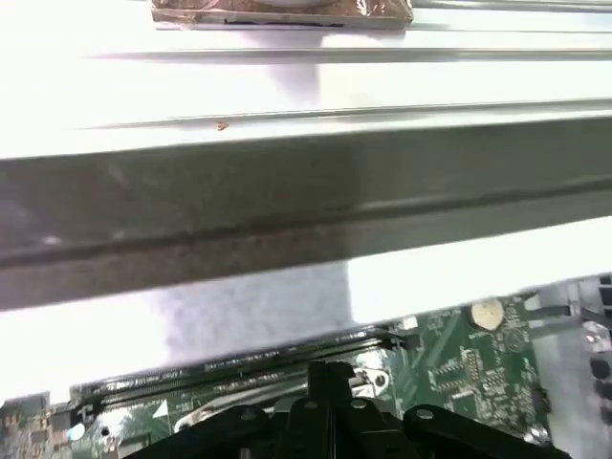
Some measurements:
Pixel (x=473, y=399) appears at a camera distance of 20.0 cm.
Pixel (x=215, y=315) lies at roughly 3.3 cm from the camera.
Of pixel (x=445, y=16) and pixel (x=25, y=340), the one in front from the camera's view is pixel (x=25, y=340).
